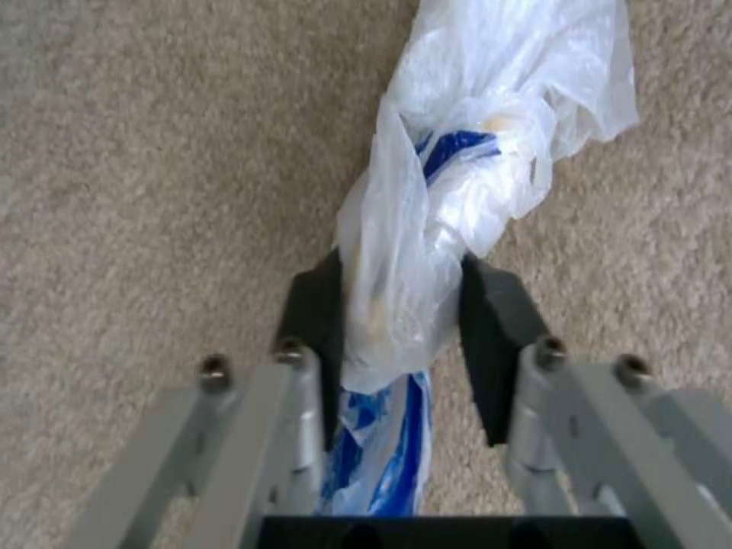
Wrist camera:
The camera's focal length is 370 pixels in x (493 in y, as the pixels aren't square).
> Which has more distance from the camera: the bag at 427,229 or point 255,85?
Comparing the bag at 427,229 and point 255,85, the more distant object is point 255,85.
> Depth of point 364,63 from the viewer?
From the viewpoint of this photo, point 364,63 is 14.5cm away.
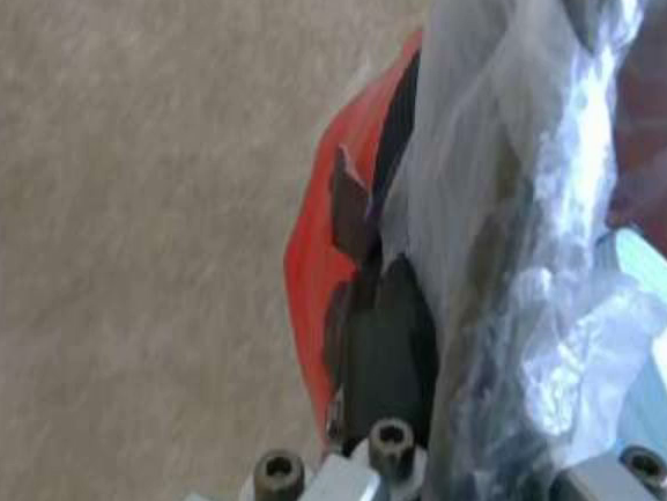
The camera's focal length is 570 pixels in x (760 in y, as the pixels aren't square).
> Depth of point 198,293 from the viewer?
From the viewpoint of this photo, point 198,293 is 50.2cm away.
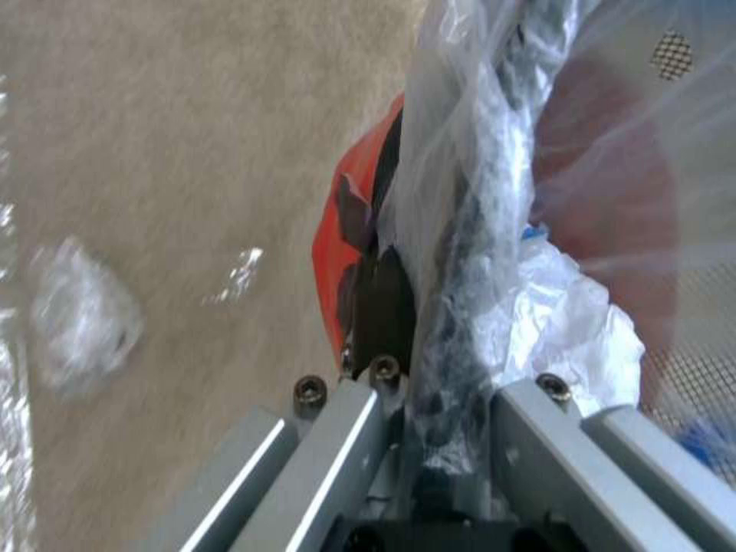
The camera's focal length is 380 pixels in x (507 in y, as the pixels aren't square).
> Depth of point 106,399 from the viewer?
From the viewpoint of this photo, point 106,399 is 39.5cm away.
